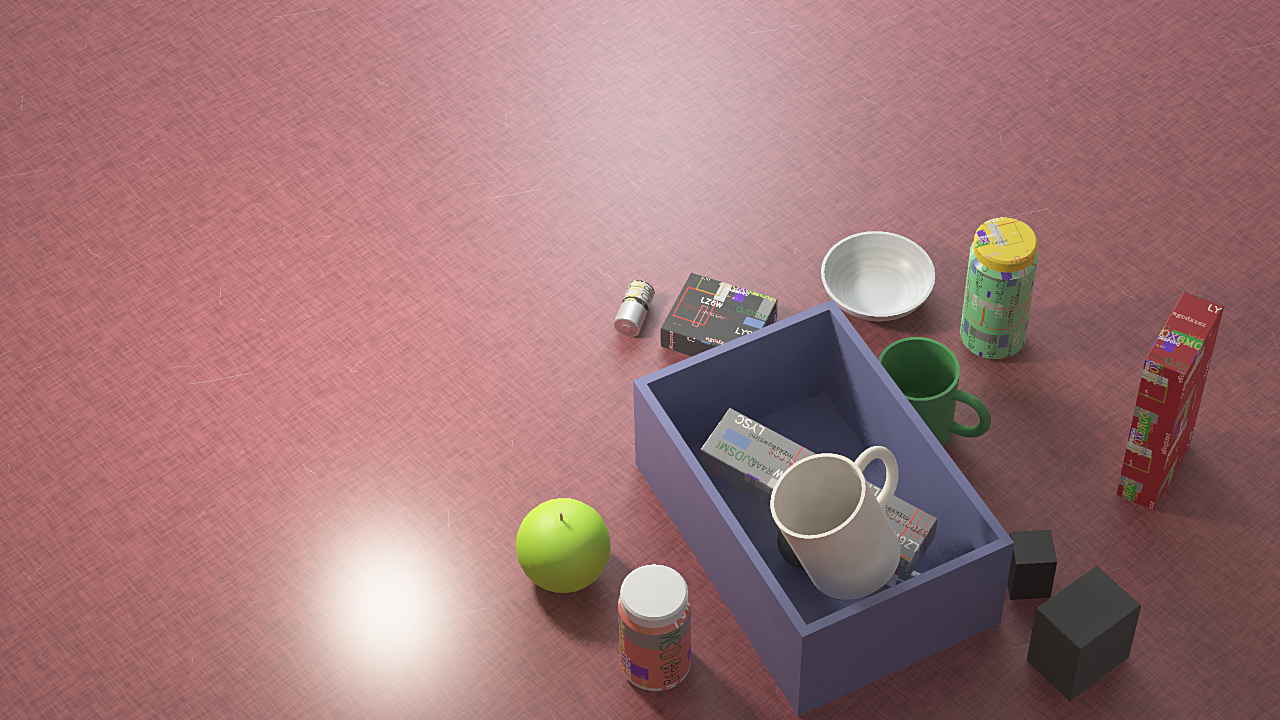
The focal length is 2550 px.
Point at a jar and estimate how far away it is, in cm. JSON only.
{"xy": [999, 288], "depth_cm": 229.5}
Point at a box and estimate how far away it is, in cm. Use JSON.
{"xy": [1169, 399], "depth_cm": 214.9}
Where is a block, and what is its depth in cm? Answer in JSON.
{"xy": [1032, 565], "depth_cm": 216.8}
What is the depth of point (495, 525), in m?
2.27
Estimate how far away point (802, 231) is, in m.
2.49
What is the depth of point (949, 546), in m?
2.21
